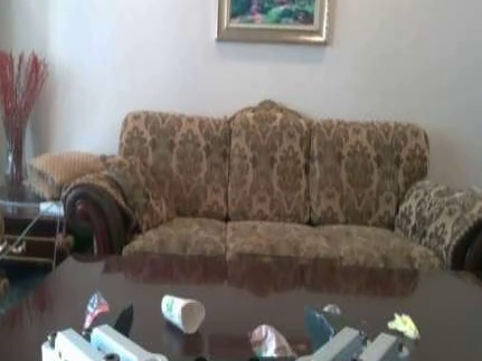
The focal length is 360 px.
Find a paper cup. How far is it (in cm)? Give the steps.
Pixel: (182, 313)
Endpoints: (161, 301), (202, 322)
Span in pixels = √((202 - 161)² + (322 - 301)²) = 46 px
Physical span ≈ 12.1 cm
Depth = focal length × physical span / span in pixels = 360 × 12.1 / 46 = 94.7 cm
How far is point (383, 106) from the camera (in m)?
2.59
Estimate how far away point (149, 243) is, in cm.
187.6
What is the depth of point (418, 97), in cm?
256.9
